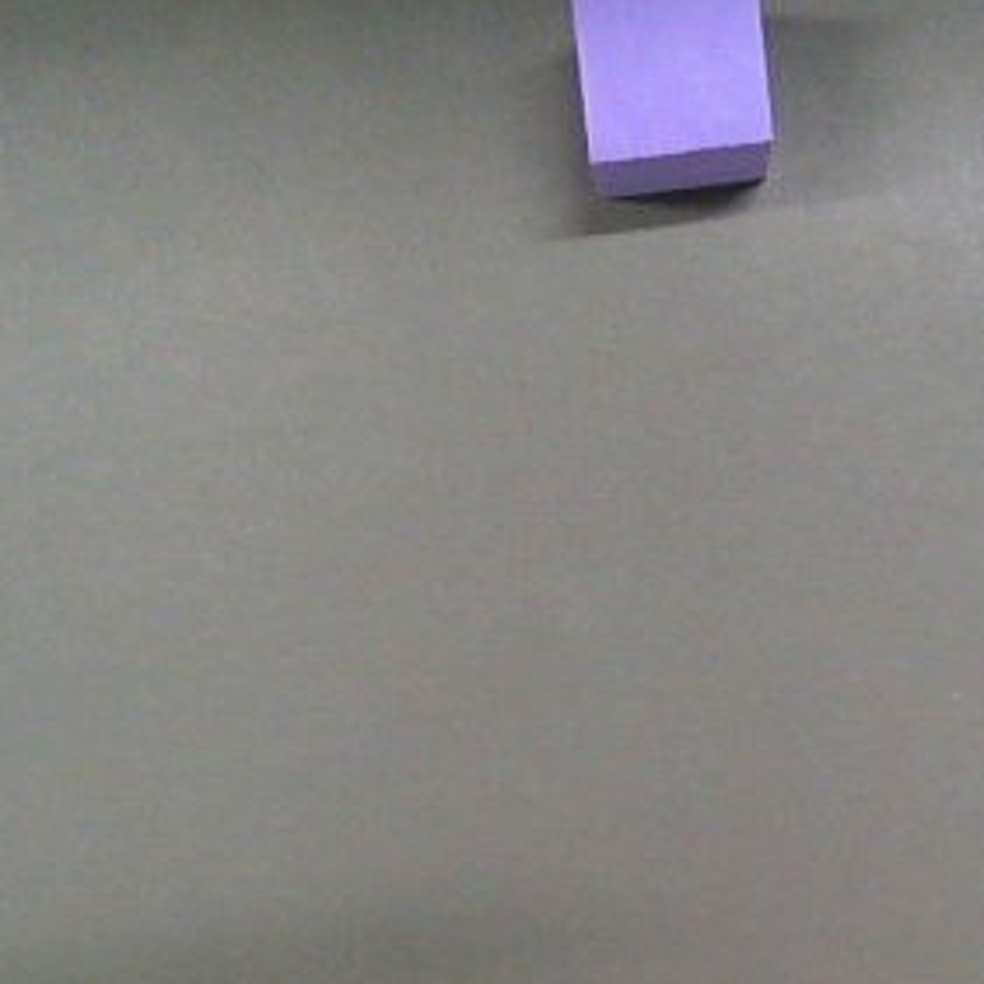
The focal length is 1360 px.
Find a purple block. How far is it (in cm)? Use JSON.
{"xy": [670, 50], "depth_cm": 44.4}
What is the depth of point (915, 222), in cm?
50.2
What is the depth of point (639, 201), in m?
0.506
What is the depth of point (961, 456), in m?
0.513
